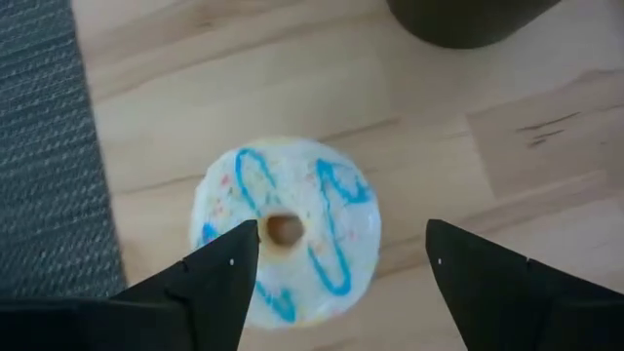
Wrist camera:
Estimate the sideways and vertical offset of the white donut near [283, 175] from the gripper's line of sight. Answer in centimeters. 2.4 cm left / 0.8 cm up
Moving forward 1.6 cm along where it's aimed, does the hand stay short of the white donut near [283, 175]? yes
